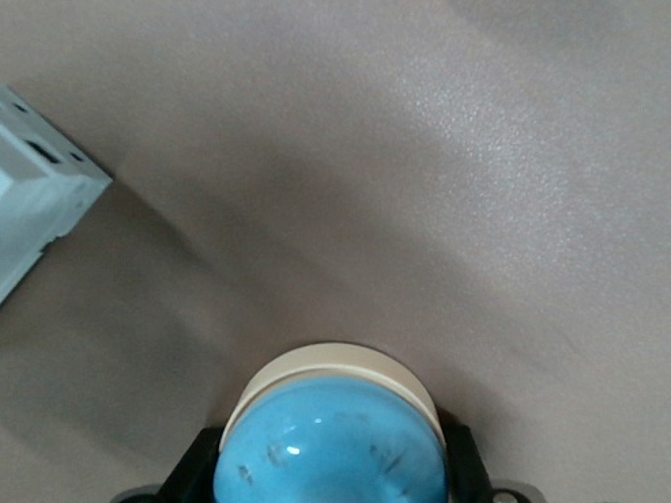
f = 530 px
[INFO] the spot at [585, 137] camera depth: 13.1 cm.
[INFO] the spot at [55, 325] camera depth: 14.9 cm.
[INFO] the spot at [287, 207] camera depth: 13.9 cm.
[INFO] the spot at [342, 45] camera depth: 13.1 cm.
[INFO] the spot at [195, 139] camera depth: 13.7 cm.
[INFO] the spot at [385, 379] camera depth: 13.4 cm.
